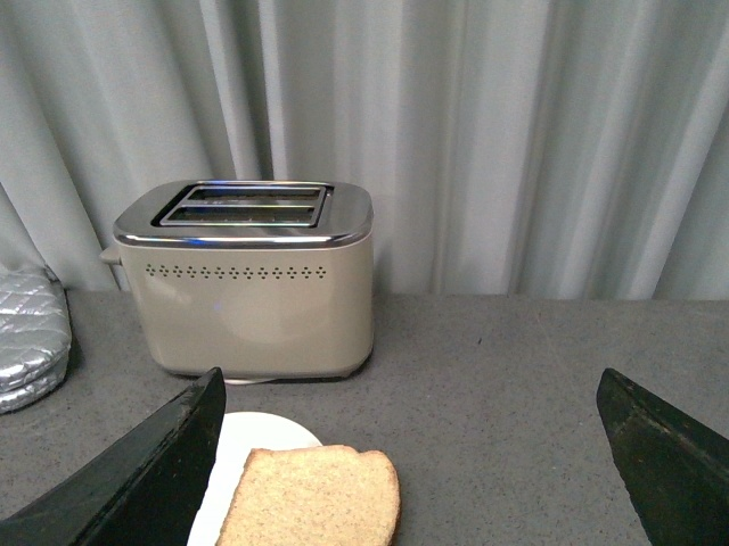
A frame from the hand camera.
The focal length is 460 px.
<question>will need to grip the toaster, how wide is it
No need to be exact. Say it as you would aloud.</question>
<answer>twenty-three centimetres</answer>
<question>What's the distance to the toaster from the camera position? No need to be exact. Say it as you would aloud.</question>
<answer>forty-two centimetres</answer>
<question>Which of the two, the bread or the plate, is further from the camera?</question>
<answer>the plate</answer>
